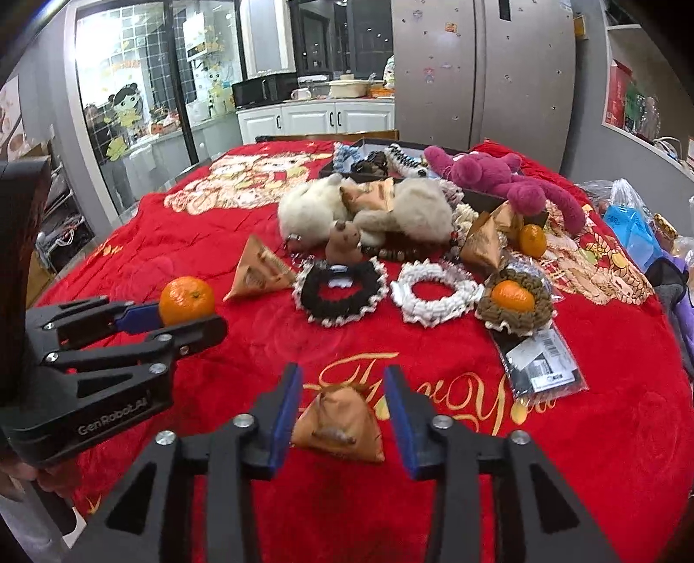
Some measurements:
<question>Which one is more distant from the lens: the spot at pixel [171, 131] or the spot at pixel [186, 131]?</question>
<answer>The spot at pixel [171, 131].</answer>
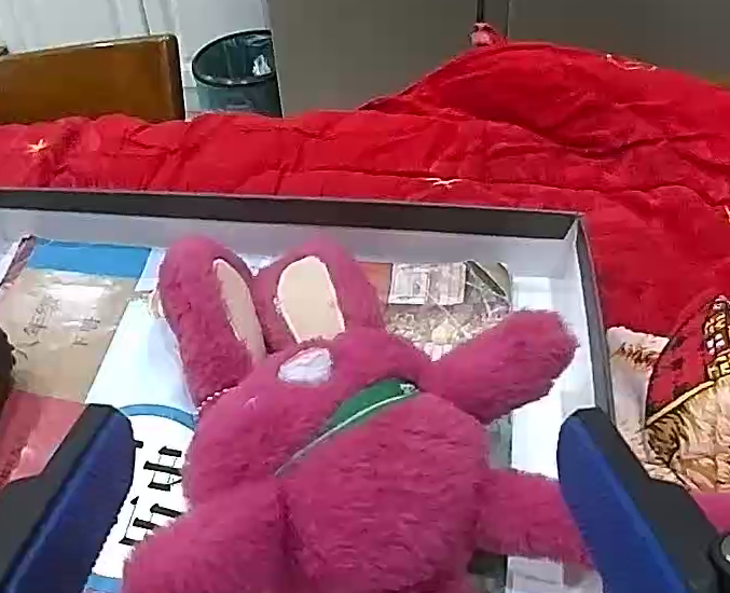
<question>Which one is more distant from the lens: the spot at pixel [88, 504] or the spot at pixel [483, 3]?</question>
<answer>The spot at pixel [483, 3].</answer>
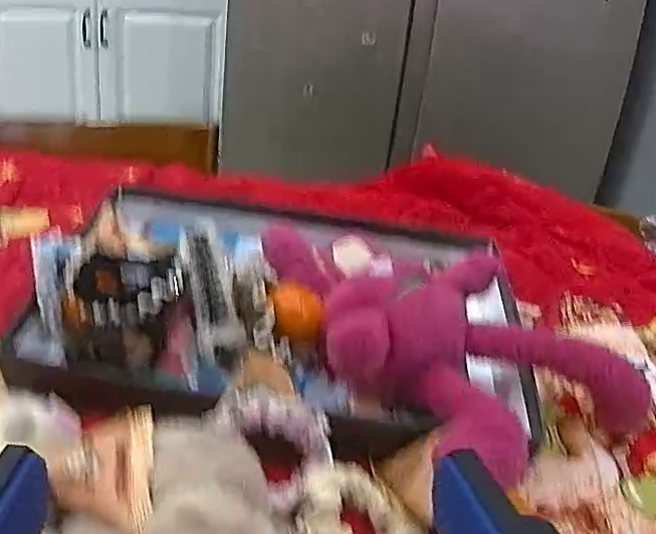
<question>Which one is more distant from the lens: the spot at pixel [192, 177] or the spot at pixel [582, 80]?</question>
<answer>The spot at pixel [582, 80].</answer>
